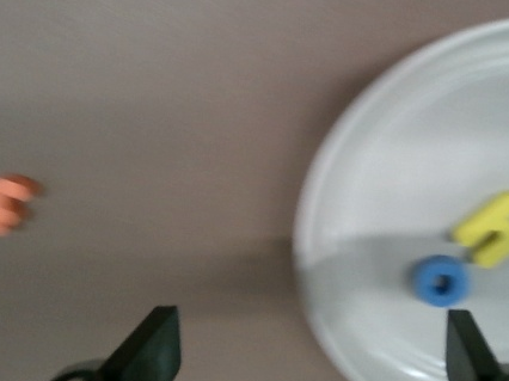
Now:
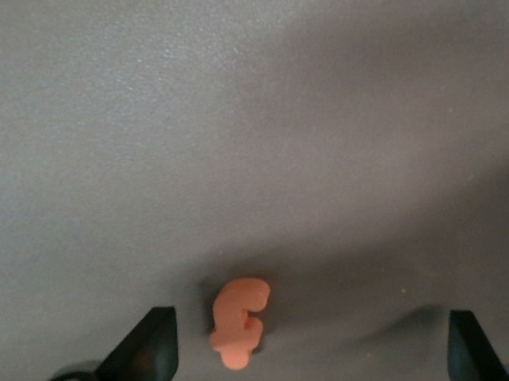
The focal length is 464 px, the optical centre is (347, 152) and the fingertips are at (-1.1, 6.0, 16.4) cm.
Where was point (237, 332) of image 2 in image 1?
out of view
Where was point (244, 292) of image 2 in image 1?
[7, 182]
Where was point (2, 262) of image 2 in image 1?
out of view
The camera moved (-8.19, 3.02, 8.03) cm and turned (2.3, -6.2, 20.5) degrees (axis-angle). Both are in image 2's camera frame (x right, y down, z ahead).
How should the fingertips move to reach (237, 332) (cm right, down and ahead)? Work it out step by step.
In image 1: out of view, so can't triangulate
Depth by eye ≈ 15.3 cm
Right of the camera = (x − centre x) × depth / focal length = (237 − 347) × 15.3 / 464 = -3.6 cm
Down from the camera = (y − centre y) × depth / focal length = (332 − 152) × 15.3 / 464 = 5.9 cm
From the fingertips = (right, down, depth) − fingertips = (-3.6, 5.9, 15.3) − (-1.1, 6.0, 16.4) = (-2.5, -0.1, -1.1) cm
Between the fingers? maybe
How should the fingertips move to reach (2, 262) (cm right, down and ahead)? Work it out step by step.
In image 1: out of view, so can't triangulate
Depth by eye ≈ 16.1 cm
Right of the camera ≈ -12.1 cm
Down from the camera ≈ 3.9 cm
From the fingertips = (right, down, depth) − fingertips = (-12.1, 3.9, 16.1) − (-1.1, 6.0, 16.4) = (-11.0, -2.1, -0.3) cm
Between the fingers? no
